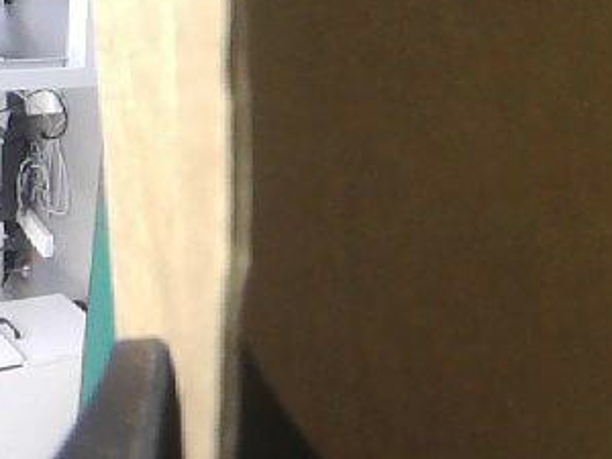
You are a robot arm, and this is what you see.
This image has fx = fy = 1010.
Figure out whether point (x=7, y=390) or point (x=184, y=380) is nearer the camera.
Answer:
point (x=184, y=380)
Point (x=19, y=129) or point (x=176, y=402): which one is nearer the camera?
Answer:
point (x=176, y=402)
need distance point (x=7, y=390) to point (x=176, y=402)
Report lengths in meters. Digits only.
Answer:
2.62
